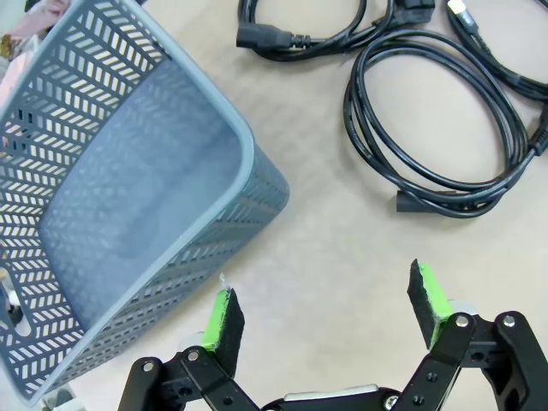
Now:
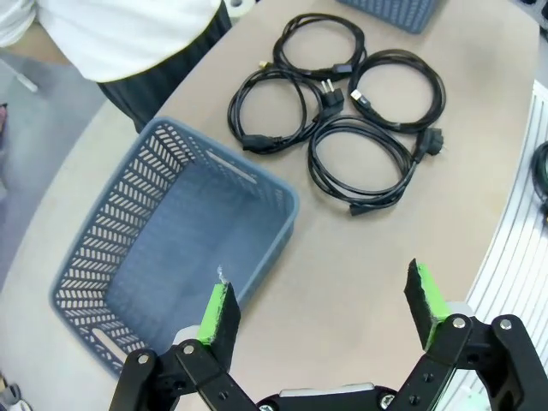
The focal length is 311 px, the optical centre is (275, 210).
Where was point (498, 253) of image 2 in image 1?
out of view
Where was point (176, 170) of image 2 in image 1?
[142, 69]
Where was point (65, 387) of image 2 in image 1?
hidden
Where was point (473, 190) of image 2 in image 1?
out of view
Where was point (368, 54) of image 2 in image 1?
out of view
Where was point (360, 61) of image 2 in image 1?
out of view
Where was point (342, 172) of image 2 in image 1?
[404, 126]
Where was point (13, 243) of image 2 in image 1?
hidden
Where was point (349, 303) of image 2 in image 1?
[340, 354]
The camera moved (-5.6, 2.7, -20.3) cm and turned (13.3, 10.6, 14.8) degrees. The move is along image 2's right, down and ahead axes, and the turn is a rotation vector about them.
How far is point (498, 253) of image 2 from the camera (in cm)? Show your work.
Same point in image 1: out of view, so can't triangulate
Estimated depth ≈ 52.6 cm
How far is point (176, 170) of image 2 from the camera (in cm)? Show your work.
Same point in image 1: (142, 69)
Lens distortion: too large to triangulate
Estimated depth ≈ 46.6 cm
